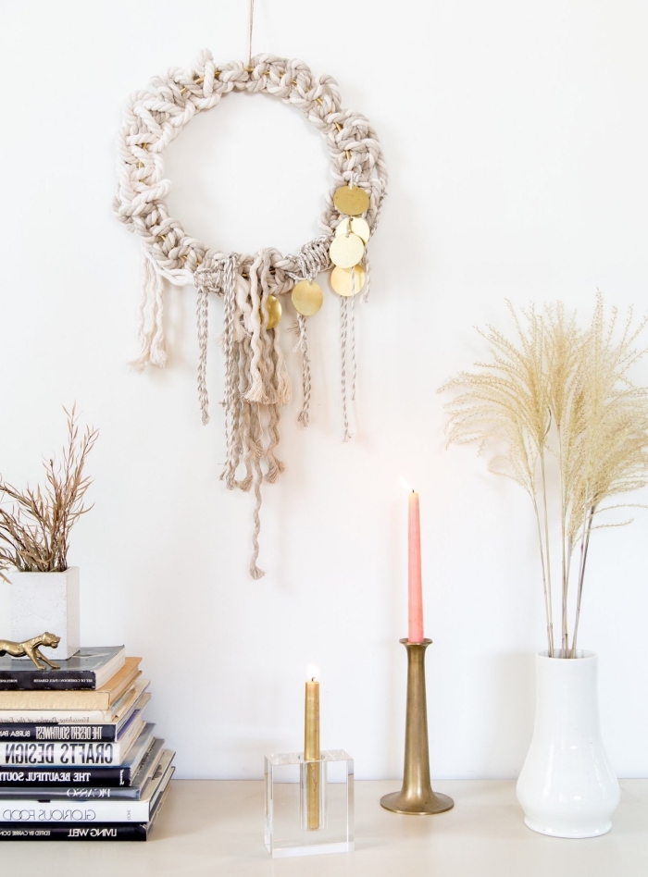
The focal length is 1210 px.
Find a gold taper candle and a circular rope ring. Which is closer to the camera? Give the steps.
Gold taper candle: at (313, 751), depth ≈ 156.6 cm
Circular rope ring: at (203, 96), depth ≈ 179.7 cm
Depths: 156.6 < 179.7
Closer to the camera: gold taper candle
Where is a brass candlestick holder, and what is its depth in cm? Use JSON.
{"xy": [416, 747], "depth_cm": 168.4}
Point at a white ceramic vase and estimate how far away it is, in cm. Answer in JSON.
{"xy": [567, 752], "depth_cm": 160.9}
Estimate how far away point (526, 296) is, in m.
1.833
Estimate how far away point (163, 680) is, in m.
1.802
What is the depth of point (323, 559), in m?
1.812
